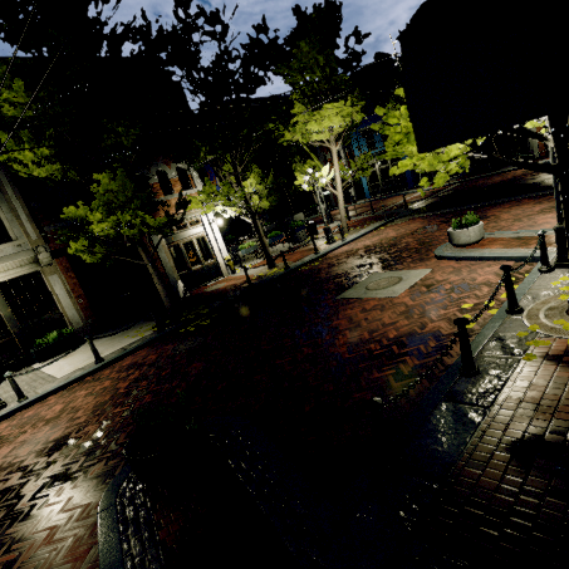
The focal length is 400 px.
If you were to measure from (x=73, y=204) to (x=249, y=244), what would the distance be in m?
7.85

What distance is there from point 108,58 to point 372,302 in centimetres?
984

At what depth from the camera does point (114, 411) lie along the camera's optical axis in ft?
28.2

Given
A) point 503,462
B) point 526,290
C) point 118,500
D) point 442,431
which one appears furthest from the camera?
point 526,290

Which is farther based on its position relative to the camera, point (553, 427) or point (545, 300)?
point (545, 300)

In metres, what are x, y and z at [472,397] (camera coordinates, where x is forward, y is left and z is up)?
(4.70, -2.35, -1.41)

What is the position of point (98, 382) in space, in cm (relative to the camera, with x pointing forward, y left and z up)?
(1094, 480, -261)

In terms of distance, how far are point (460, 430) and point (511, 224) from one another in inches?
430

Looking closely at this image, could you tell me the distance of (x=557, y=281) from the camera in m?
7.04

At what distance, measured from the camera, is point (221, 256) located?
20412 mm

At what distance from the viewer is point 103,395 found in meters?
9.86

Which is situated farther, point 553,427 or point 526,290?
point 526,290

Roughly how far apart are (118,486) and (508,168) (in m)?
30.2

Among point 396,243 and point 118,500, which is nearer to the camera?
point 118,500

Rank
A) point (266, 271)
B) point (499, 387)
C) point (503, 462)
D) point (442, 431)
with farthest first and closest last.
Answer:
point (266, 271), point (499, 387), point (442, 431), point (503, 462)

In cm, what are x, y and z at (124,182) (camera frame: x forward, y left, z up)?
(1250, 456, 291)

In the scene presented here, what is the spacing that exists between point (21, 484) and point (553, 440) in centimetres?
789

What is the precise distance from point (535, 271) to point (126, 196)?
1124cm

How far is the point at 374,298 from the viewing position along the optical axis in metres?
10.1

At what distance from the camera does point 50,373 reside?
12910mm

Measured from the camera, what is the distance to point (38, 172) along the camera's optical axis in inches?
456

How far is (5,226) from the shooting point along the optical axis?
1483 cm

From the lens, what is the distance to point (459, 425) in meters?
4.32
